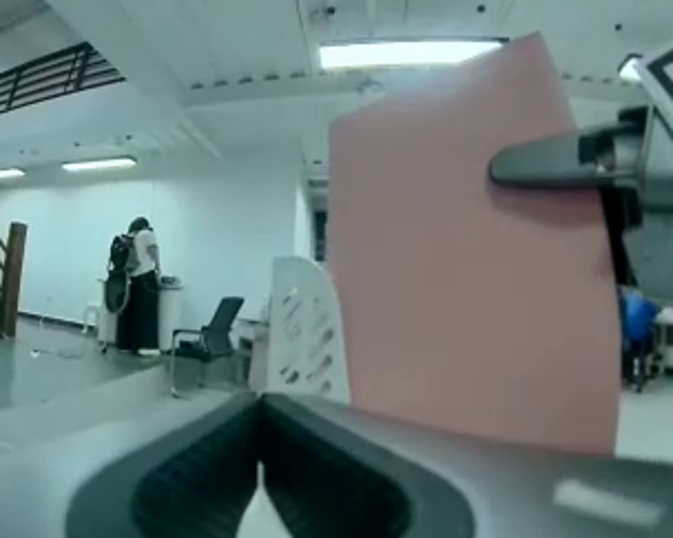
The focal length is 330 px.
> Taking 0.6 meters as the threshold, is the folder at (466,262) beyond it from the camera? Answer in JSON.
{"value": false}
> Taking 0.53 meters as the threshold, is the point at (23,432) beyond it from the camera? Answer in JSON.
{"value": true}
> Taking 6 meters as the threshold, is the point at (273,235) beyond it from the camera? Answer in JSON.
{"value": false}
